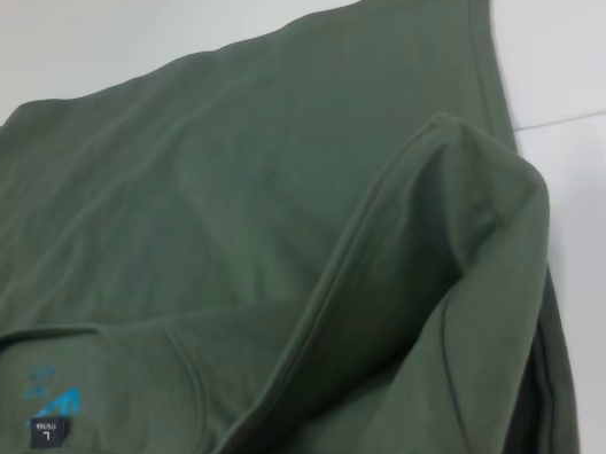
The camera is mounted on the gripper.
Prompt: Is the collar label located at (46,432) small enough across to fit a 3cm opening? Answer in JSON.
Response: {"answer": true}

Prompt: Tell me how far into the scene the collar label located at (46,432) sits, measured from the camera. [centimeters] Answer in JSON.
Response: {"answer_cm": 32.1}

